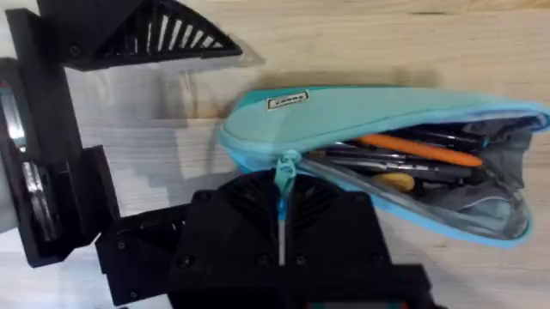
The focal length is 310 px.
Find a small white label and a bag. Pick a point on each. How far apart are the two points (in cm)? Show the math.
Small white label: pixel (285, 102), depth ≈ 22.1 cm
Bag: pixel (361, 116), depth ≈ 20.1 cm
Offset across the image ≈ 4.9 cm
Depth offset = 22.1 − 20.1 = 2.0 cm
Distance = √(offset across the image² + depth offset²) = √(4.9² + 2.0²) = 5.3 cm
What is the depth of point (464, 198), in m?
0.24
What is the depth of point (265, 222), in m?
0.15
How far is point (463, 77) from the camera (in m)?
0.28
